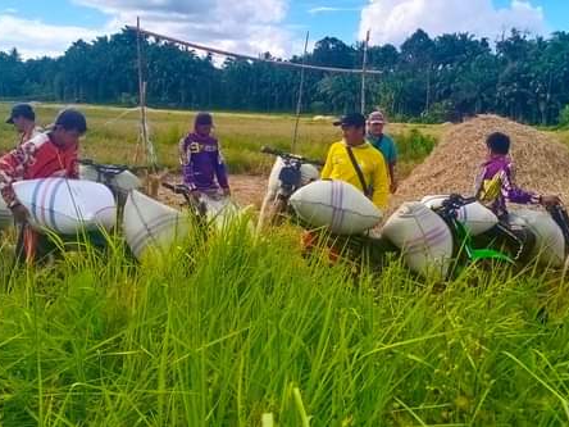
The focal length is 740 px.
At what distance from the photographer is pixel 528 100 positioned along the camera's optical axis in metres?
53.0

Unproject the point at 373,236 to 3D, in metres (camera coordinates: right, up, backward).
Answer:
(0.53, -0.14, -4.39)

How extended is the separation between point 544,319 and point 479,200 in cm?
252

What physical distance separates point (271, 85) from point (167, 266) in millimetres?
50106

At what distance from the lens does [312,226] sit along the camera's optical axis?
388 centimetres

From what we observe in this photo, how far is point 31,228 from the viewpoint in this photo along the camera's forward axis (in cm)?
377

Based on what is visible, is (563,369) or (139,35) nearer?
(563,369)

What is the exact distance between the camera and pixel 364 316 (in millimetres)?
2176

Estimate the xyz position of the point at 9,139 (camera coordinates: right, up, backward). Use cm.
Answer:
(-694, 188, -1900)

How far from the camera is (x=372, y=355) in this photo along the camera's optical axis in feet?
6.11

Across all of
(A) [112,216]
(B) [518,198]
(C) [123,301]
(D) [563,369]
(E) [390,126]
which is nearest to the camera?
(D) [563,369]

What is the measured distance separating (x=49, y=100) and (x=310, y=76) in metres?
18.1

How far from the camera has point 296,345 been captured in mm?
1889

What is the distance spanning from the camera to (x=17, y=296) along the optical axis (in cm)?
251

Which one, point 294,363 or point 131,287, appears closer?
point 294,363

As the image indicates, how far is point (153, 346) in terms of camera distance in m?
2.08

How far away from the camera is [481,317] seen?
227 centimetres

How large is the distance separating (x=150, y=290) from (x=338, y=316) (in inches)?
24.8

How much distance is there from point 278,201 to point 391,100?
132 ft

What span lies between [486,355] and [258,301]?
2.36 feet

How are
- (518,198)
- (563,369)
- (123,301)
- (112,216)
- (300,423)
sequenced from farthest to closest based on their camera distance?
(518,198) > (112,216) > (123,301) > (563,369) > (300,423)

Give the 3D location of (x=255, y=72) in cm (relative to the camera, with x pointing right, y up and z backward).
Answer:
(-197, 971, -5088)

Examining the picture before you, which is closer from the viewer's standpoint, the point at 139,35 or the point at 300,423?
the point at 300,423
